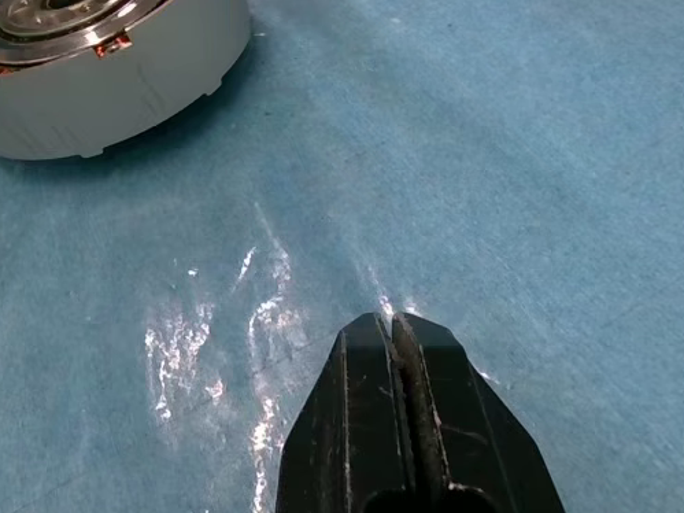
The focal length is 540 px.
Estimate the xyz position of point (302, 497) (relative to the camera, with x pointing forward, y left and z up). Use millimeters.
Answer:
(59, 4, -27)

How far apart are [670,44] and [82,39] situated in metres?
0.150

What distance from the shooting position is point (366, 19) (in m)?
0.169

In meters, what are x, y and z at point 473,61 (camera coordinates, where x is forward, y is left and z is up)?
(0.151, -0.036, 0.053)

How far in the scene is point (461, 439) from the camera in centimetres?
6.4

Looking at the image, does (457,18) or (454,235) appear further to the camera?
(457,18)

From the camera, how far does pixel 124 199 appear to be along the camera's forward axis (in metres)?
0.141

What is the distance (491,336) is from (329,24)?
0.114 meters

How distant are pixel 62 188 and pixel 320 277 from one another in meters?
0.081

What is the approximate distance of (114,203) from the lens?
0.461 ft

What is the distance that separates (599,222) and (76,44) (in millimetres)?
129

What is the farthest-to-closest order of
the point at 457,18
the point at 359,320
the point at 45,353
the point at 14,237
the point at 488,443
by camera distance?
the point at 457,18, the point at 14,237, the point at 45,353, the point at 359,320, the point at 488,443

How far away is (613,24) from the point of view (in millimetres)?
152

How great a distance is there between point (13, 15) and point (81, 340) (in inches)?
3.73

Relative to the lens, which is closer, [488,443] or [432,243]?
[488,443]

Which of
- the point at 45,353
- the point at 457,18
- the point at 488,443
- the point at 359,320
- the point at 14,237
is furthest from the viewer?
the point at 457,18

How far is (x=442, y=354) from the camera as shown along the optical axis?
3.06 inches

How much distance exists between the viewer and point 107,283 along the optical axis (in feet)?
0.414

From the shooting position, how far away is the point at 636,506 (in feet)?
0.280

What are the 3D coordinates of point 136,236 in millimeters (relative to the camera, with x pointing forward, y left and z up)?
(133, 51, 5)

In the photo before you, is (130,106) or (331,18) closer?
(130,106)

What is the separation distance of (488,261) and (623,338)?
2.9 centimetres

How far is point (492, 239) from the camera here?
0.118 meters
